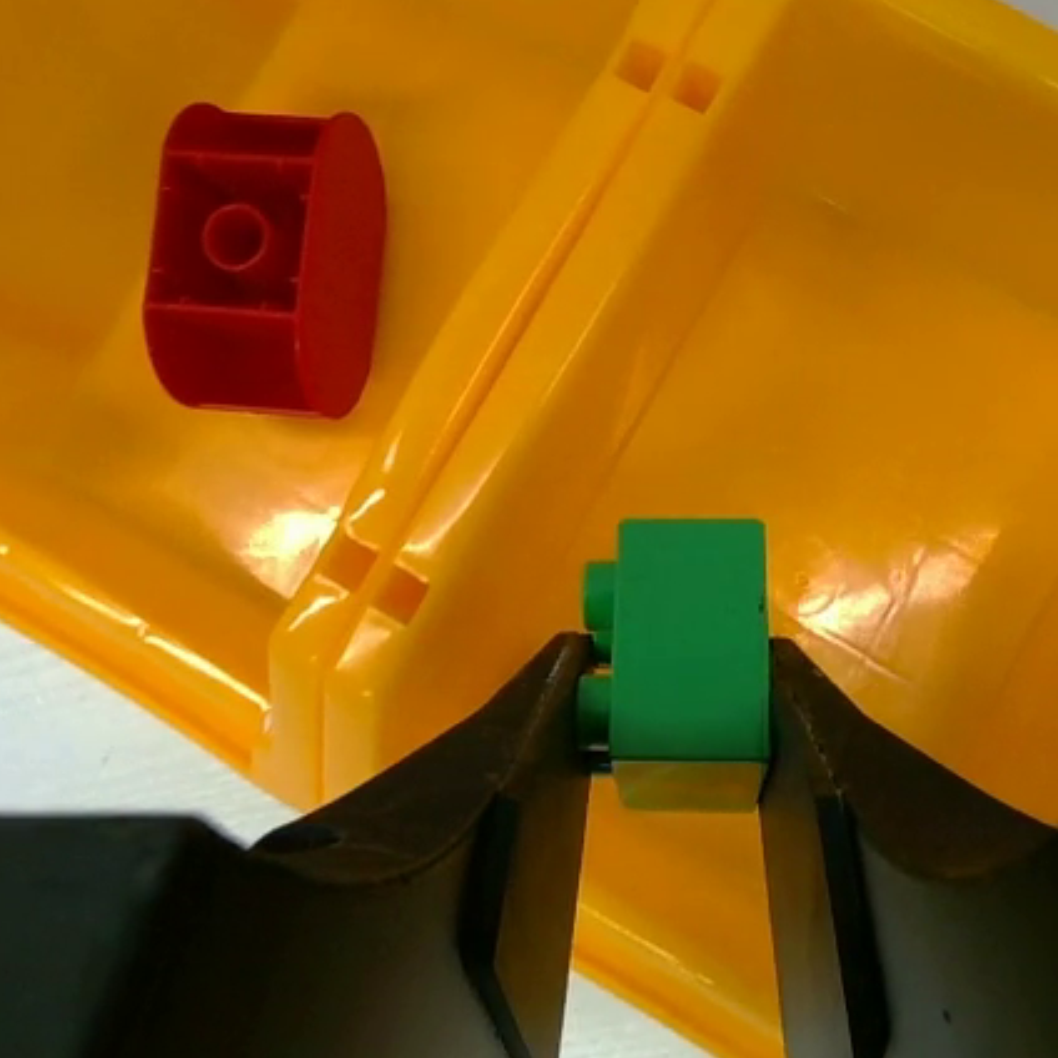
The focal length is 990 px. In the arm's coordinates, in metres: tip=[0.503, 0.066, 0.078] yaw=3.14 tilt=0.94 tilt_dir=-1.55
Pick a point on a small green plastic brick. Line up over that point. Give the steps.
Small green plastic brick: pixel (694, 625)
Spot straight below the gripper: (670, 657)
Error right in the picture ≈ 0.005 m
Error up in the picture ≈ 0.005 m
Picture right, in the arm's axes = (cos(yaw), sin(yaw)) = (cos(3.14), sin(3.14)) = (-1.000, 0.002)
Picture up, in the arm's axes = (-sin(yaw), cos(yaw)) = (-0.002, -1.000)
Move = error right × picture right + error up × picture up = 0.005 × (-1.000, 0.002) + 0.005 × (-0.002, -1.000) = (-0.005, -0.005) m
Goal = tip + move = (0.503, 0.066) + (-0.005, -0.005) = (0.498, 0.061) m
Distance to move = √((-0.005)² + (-0.005)²) = 0.007 m
Lined up already (within 0.02 m)? 0.007 < 0.02, so yes
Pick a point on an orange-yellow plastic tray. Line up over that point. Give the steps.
Orange-yellow plastic tray: pixel (507, 353)
Spot straight below the gripper: (670, 657)
Error right in the picture ≈ -0.024 m
Error up in the picture ≈ 0.046 m
Picture right, in the arm's axes = (cos(yaw), sin(yaw)) = (cos(3.14), sin(3.14)) = (-1.000, 0.002)
Picture up, in the arm's axes = (-sin(yaw), cos(yaw)) = (-0.002, -1.000)
Move = error right × picture right + error up × picture up = -0.024 × (-1.000, 0.002) + 0.046 × (-0.002, -1.000) = (0.024, -0.046) m
Goal = tip + move = (0.503, 0.066) + (0.024, -0.046) = (0.527, 0.020) m
Distance to move = √(0.024² + (-0.046)²) = 0.052 m
Lined up already (within 0.02 m)? 0.052 ≥ 0.02, so no
